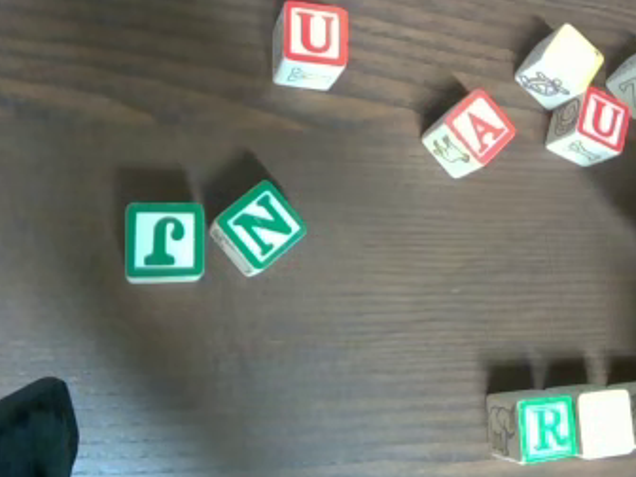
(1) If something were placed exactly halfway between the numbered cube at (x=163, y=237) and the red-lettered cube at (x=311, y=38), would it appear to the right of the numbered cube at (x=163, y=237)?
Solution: Yes.
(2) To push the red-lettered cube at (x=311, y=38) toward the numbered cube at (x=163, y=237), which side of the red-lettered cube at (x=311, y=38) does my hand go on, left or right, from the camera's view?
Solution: Right.
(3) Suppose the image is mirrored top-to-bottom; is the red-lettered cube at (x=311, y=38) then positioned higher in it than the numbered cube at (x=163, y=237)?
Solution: No.
